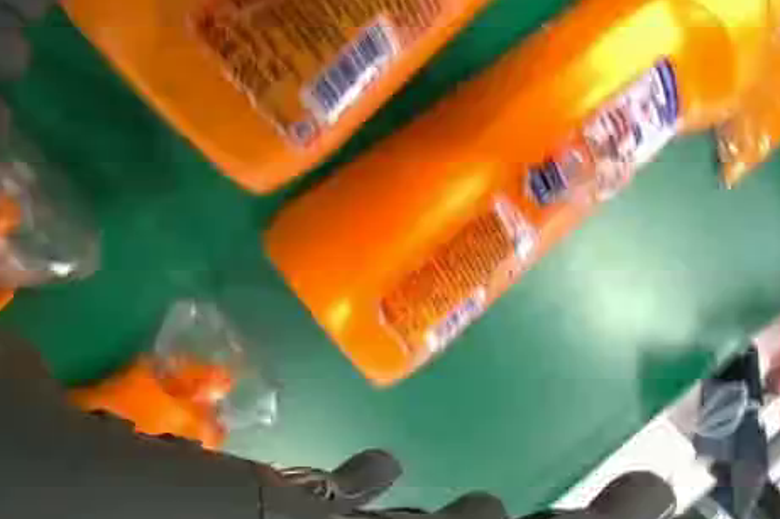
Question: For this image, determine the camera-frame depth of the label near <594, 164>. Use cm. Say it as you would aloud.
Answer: Thirty centimetres

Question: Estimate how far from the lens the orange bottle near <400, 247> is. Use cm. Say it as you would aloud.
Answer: Twenty-nine centimetres

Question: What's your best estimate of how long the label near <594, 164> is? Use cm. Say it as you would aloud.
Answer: Seven centimetres

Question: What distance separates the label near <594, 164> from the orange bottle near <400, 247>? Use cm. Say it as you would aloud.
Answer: Nine centimetres

